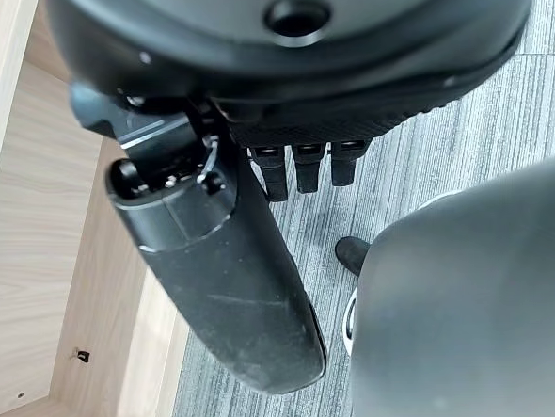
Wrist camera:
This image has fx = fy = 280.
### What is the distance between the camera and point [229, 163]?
65 mm

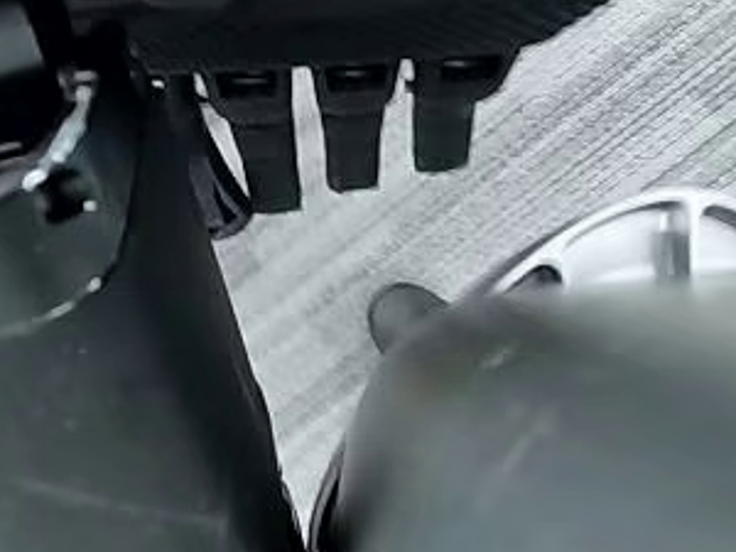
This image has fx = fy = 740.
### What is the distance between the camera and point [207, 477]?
79 mm

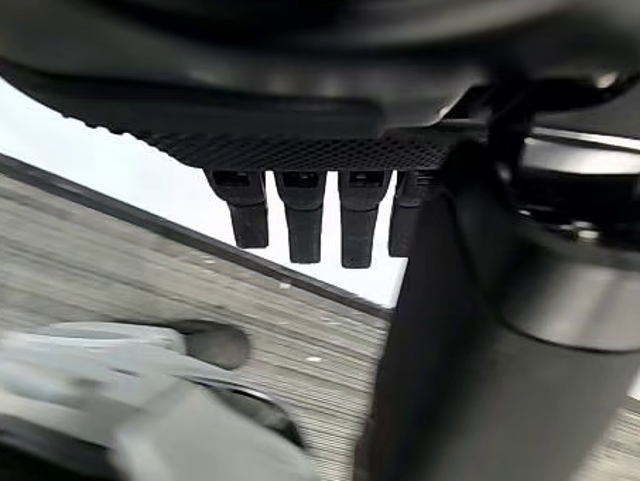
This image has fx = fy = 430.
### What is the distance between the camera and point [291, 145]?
82 mm

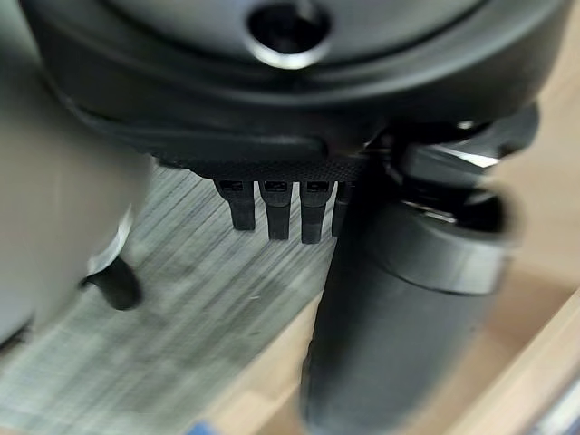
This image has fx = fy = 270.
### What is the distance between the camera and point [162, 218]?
567 mm

